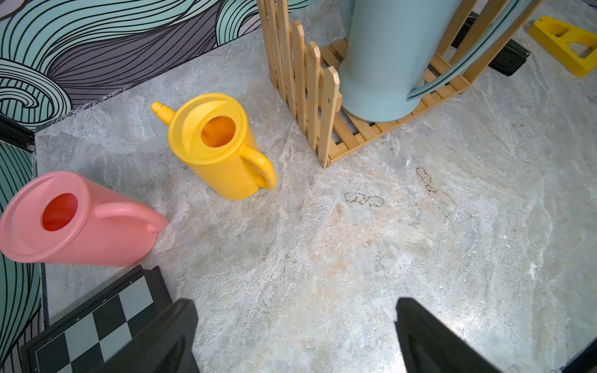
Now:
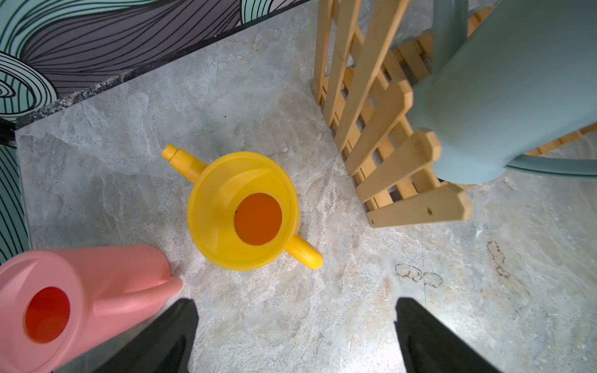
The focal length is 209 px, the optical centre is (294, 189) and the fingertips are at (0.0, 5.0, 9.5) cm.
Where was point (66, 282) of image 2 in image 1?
[76, 188]
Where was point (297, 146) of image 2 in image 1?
[261, 118]
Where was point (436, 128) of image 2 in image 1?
[353, 80]
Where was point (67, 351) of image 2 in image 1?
[71, 236]
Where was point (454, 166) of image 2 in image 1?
[372, 104]
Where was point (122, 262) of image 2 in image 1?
[118, 193]
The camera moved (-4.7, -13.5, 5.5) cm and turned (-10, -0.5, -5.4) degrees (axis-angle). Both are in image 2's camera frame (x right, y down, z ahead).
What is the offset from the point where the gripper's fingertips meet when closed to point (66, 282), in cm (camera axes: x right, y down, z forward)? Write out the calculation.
Match in image 1: (76, 188)
Lens distortion: small
Without the rotation = (76, 188) rotated by (10, 0.5, 5.4) degrees = (77, 130)
Parallax in y = 130 − 282 = -152 px
Pixels from centre = 130 − 189 = -59 px
Depth = (focal length × move down − pixels from centre × move ahead) ÷ parallax = (209 × (-13.5) − (-59) × 5.5) ÷ (-152) = (-2821.5 − (-324.5)) ÷ (-152) = -2497 ÷ (-152) = 16.4 cm
Right of the camera ≈ -18.0 cm
Down from the camera ≈ 6.8 cm
From the fingertips = (right, down, depth) − fingertips = (-18.0, 6.8, 16.4) − (0.0, 5.0, 9.5) = (-18.0, 1.8, 6.9) cm
Would the fingertips close on that exact spot? no
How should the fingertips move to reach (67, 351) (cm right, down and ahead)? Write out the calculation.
Match in image 1: (71, 236)
Lens distortion: small
Without the rotation = (71, 236) rotated by (10, 0.5, 5.4) degrees = (76, 178)
Parallax in y = 178 − 351 = -173 px
Pixels from centre = 178 − 189 = -11 px
Depth = (focal length × move down − pixels from centre × move ahead) ÷ parallax = (209 × (-13.5) − (-11) × 5.5) ÷ (-173) = (-2821.5 − (-60.5)) ÷ (-173) = -2761 ÷ (-173) = 16.0 cm
Right of the camera ≈ -17.5 cm
Down from the camera ≈ 11.7 cm
From the fingertips = (right, down, depth) − fingertips = (-17.5, 11.7, 16.0) − (0.0, 5.0, 9.5) = (-17.5, 6.7, 6.5) cm
Would the fingertips close on that exact spot? no
